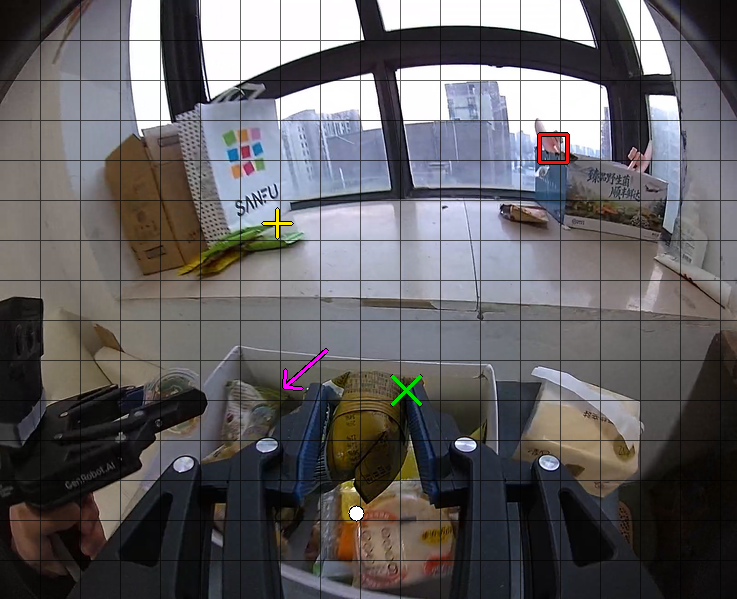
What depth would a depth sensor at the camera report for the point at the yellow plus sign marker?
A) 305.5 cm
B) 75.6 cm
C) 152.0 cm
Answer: B
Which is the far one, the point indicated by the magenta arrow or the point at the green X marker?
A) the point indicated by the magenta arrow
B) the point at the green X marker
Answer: A
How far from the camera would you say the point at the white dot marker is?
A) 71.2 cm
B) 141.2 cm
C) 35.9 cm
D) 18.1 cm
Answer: D
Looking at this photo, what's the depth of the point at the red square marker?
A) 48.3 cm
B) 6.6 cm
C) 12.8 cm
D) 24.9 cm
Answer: A
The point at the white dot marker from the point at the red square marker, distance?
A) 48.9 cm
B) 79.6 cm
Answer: B
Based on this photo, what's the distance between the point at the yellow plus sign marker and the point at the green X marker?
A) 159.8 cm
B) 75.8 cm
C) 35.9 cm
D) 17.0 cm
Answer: B
